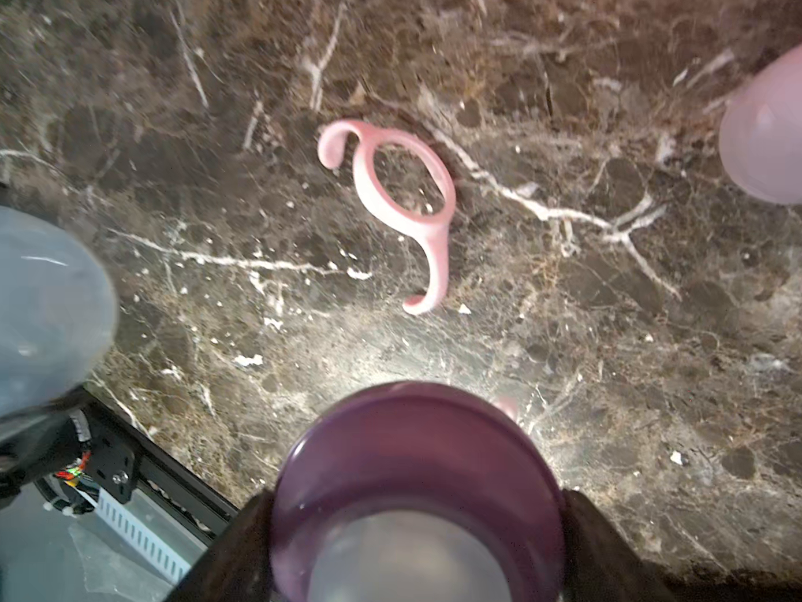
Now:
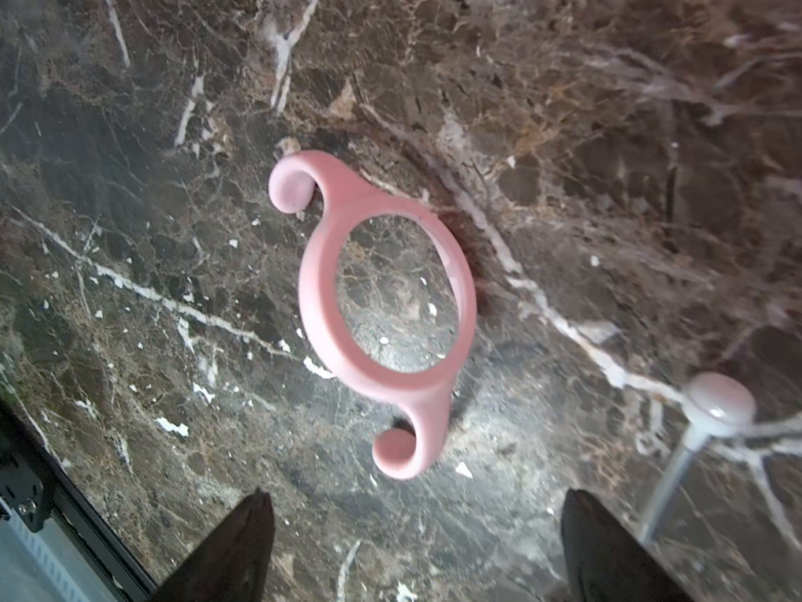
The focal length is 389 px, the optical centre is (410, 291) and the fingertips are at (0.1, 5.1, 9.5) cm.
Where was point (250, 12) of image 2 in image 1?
[292, 55]
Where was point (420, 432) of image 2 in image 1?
[432, 261]
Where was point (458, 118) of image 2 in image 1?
[428, 88]
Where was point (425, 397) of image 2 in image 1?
[433, 234]
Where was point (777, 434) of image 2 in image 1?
[632, 217]
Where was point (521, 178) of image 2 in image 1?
[469, 113]
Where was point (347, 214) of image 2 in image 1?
[375, 138]
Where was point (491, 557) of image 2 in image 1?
[491, 366]
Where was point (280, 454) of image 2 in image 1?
[336, 349]
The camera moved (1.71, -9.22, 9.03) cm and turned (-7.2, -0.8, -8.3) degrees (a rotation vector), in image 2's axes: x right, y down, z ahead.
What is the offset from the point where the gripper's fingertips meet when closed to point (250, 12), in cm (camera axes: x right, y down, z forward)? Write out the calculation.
Match in image 1: (292, 55)
Lens distortion: small
Without the rotation = (292, 55) rotated by (7.2, 0.8, 8.3) degrees = (329, -33)
Disparity in x = 329 - 250 = 79 px
Pixels from centre = 329 - 410 = -81 px
Depth = (focal length * move right - pixels from centre * move ahead) / disparity = (389 * 1.71 - (-81) * 9.03) / 79 = (665.19 - (-731.43)) / 79 = 1396.62 / 79 = 17.7 cm
Right of the camera ≈ -7.3 cm
Down from the camera ≈ -11.8 cm
From the fingertips = (right, down, depth) - fingertips = (-7.3, -11.8, 17.7) - (0.1, 5.1, 9.5) = (-7.4, -16.9, 8.2) cm
Would the fingertips close on that exact spot? no
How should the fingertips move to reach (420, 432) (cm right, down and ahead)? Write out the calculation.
Match in image 1: (432, 261)
Lens distortion: small
Without the rotation = (432, 261) rotated by (7.2, 0.8, 8.3) degrees = (446, 215)
Disparity in y = 215 - 432 = -217 px
Pixels from centre = 215 - 291 = -76 px
Depth = (focal length * move down - pixels from centre * move ahead) / disparity = (389 * (-9.22) - (-76) * 9.03) / (-217) = (-3586.58 - (-686.28)) / (-217) = -2900.3 / (-217) = 13.4 cm
Right of the camera ≈ 0.4 cm
Down from the camera ≈ 4.5 cm
From the fingertips = (right, down, depth) - fingertips = (0.4, 4.5, 13.4) - (0.1, 5.1, 9.5) = (0.3, -0.6, 3.9) cm
Would the fingertips close on that exact spot? no
